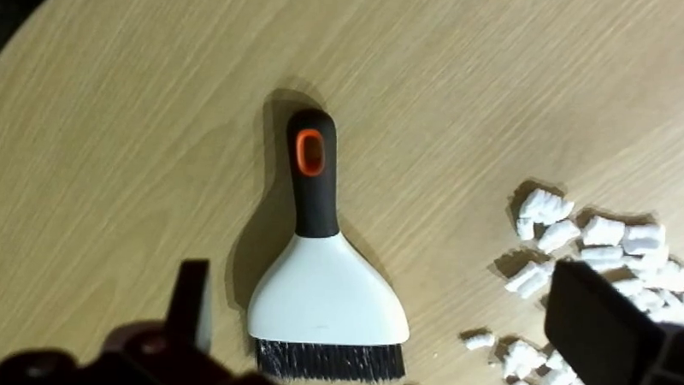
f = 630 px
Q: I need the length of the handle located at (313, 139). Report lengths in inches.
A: approximately 4.1 inches
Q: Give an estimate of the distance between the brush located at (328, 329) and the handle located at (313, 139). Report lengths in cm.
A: approximately 19.0 centimeters
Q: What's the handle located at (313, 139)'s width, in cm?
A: approximately 3.4 centimeters
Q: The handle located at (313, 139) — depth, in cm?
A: approximately 46.3 centimeters
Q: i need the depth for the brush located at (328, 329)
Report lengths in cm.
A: approximately 56.5 centimeters
